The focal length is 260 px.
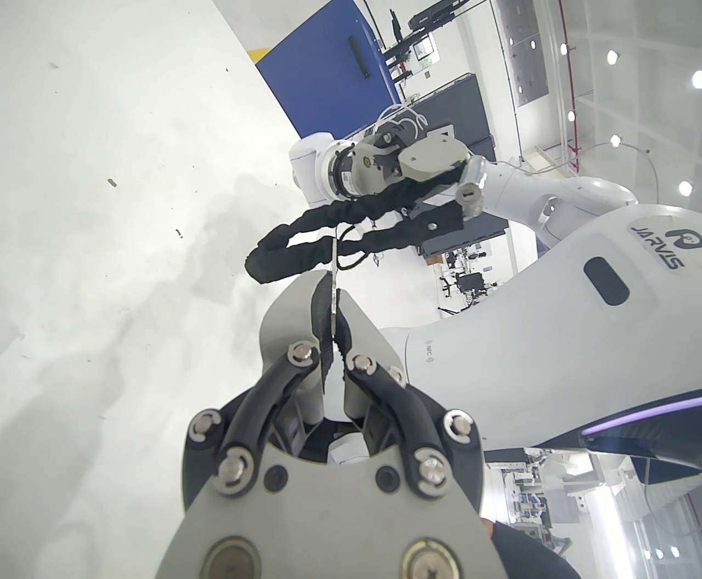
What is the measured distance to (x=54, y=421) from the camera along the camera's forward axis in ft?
0.586

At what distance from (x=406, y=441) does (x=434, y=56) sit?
6.741 metres

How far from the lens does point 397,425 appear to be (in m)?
0.071

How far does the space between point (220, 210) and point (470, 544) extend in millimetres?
427

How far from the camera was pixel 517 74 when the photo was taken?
16.234ft

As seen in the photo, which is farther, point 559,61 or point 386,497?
point 559,61

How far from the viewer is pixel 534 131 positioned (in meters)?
5.530

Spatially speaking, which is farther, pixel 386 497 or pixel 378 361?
pixel 378 361

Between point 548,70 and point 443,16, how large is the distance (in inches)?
207.60

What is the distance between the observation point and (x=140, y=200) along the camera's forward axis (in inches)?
11.26

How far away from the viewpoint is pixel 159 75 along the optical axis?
351 millimetres

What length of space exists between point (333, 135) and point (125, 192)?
3.261ft

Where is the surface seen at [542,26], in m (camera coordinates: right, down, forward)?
(3.929, -5.070, 4.367)

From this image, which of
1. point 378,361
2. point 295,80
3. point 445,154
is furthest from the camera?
point 295,80

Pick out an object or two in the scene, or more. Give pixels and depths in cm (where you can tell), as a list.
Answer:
- cylinder [472,182]: 19.4 cm
- key [334,300]

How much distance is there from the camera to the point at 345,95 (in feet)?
3.215

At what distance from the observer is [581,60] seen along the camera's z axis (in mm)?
4324

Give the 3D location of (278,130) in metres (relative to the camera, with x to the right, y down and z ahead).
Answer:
(-0.133, -0.380, 0.601)
